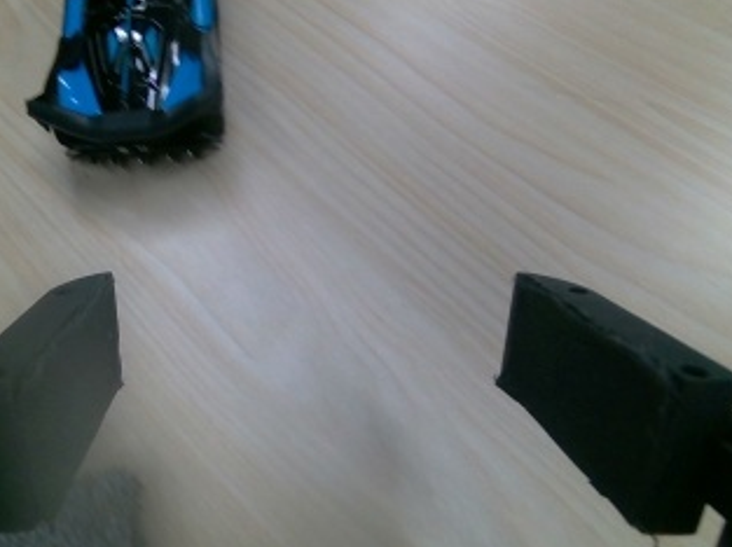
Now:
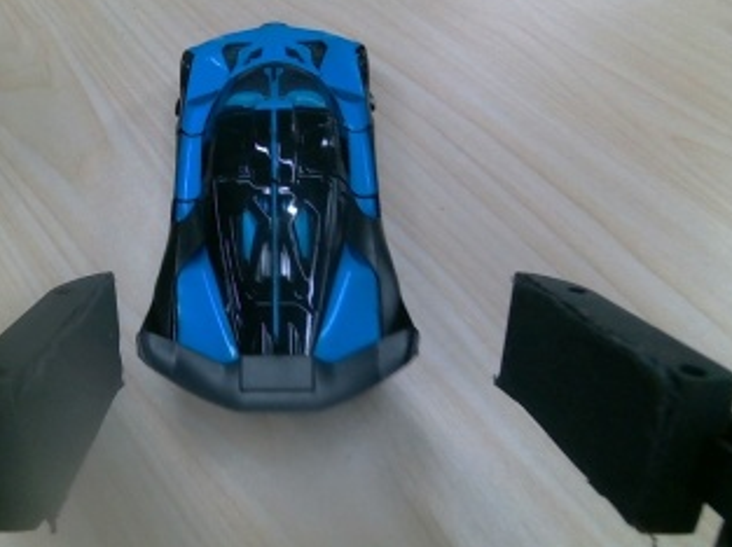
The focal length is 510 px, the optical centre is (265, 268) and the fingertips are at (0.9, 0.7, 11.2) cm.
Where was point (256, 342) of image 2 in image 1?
[114, 105]
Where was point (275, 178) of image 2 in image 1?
[131, 6]
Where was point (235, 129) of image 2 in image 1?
out of view
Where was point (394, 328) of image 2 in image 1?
[210, 85]
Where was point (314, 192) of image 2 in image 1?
[159, 13]
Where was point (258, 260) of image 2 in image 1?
[117, 60]
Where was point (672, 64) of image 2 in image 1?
out of view
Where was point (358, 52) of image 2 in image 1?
out of view
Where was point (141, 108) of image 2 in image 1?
out of view
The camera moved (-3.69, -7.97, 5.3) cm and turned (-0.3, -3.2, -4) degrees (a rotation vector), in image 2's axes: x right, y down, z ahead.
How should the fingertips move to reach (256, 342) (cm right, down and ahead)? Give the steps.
Match in image 1: (114, 105)
Lens distortion: small
With the camera's turn undone = (114, 105) rotated by (0.3, 3.2, 4) degrees = (156, 95)
Disparity in y = 95 - 342 = -247 px
Pixels from centre = 95 - 268 = -173 px
Depth = (focal length * move down - pixels from centre * move ahead) / disparity = (510 * (-7.97) - (-173) * 5.3) / (-247) = (-4064.7 - (-916.9)) / (-247) = -3147.8 / (-247) = 12.7 cm
Right of the camera = (x - centre x) * depth / focal length = (256 - 265) * 12.7 / 510 = -0.2 cm
Down from the camera = (y - centre y) * depth / focal length = (342 - 268) * 12.7 / 510 = 1.8 cm
Offset = (right, down, depth) - fingertips = (-0.2, 1.8, 12.7) - (0.9, 0.7, 11.2) = (-1.1, 1.1, 1.5) cm
Between the fingers? maybe
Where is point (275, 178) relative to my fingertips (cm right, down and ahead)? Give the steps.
Match in image 1: (131, 6)
Lens distortion: small
With the camera's turn undone = (131, 6) rotated by (0.3, 3.2, 4) degrees = (179, -2)
Disparity in y = -2 - 178 = -180 px
Pixels from centre = -2 - 268 = -270 px
Depth = (focal length * move down - pixels from centre * move ahead) / disparity = (510 * (-7.97) - (-270) * 5.3) / (-180) = (-4064.7 - (-1431)) / (-180) = -2633.7 / (-180) = 14.6 cm
Right of the camera = (x - centre x) * depth / focal length = (275 - 265) * 14.6 / 510 = 0.3 cm
Down from the camera = (y - centre y) * depth / focal length = (178 - 268) * 14.6 / 510 = -2.6 cm
Offset = (right, down, depth) - fingertips = (0.3, -2.6, 14.6) - (0.9, 0.7, 11.2) = (-0.6, -3.3, 3.4) cm
Between the fingers? no
